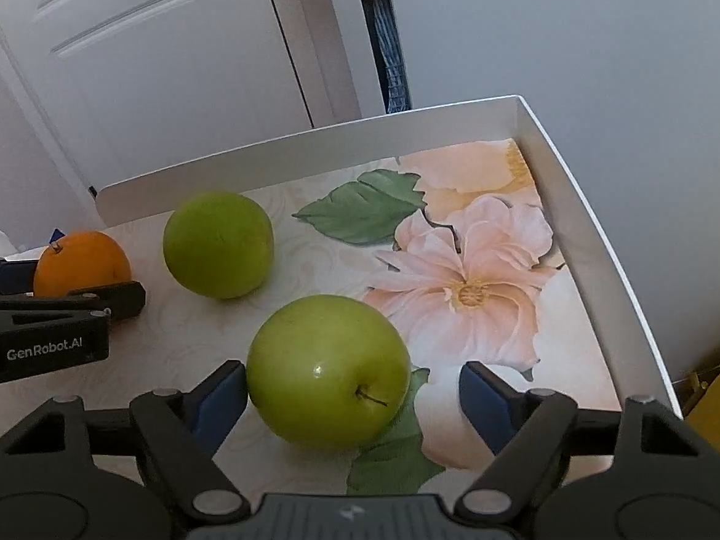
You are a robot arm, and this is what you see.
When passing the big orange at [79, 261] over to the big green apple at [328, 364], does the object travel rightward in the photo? Yes.
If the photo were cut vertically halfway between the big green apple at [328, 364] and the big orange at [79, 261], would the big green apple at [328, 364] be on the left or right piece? Right.
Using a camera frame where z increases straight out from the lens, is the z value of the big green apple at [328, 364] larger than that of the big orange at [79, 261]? No.
